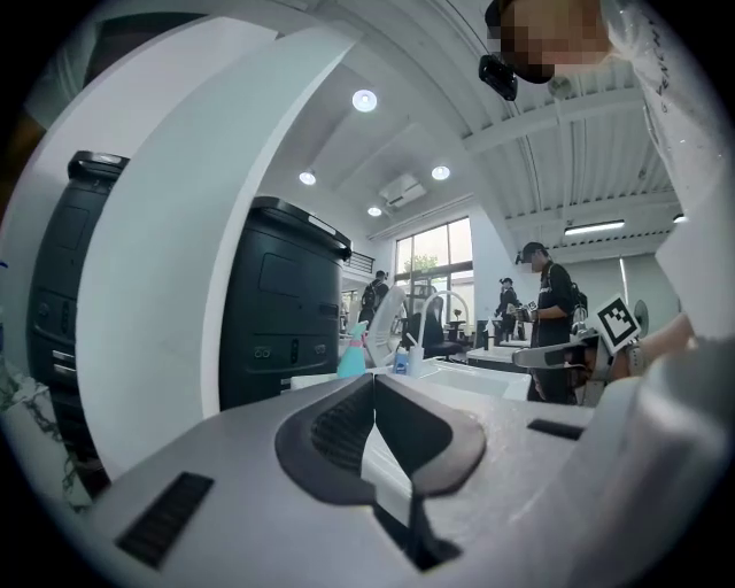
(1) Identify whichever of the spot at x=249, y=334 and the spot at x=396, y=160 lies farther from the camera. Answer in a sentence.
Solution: Out of the spot at x=249, y=334 and the spot at x=396, y=160, the one further from the camera is the spot at x=396, y=160.
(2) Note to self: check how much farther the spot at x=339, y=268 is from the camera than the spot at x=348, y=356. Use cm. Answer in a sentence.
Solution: The spot at x=339, y=268 is farther from the camera than the spot at x=348, y=356 by 33.6 centimeters.
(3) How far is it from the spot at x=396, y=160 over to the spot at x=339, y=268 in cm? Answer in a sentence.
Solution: The spot at x=339, y=268 lies at a distance from the spot at x=396, y=160 of about 492.5 centimeters.
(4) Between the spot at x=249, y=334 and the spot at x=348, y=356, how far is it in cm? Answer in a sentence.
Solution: The distance from the spot at x=348, y=356 to the spot at x=249, y=334 is 29.8 centimeters.
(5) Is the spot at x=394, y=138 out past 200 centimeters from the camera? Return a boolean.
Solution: True
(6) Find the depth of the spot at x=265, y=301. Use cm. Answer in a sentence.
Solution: From the lens, the spot at x=265, y=301 is about 48.5 centimeters away.
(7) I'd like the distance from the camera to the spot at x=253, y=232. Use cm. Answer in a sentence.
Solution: Looking through the camera, the spot at x=253, y=232 is about 46.5 centimeters away.
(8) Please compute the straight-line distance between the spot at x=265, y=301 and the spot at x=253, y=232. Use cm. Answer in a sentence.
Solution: The real-world distance between the spot at x=265, y=301 and the spot at x=253, y=232 is approximately 22.0 centimeters.
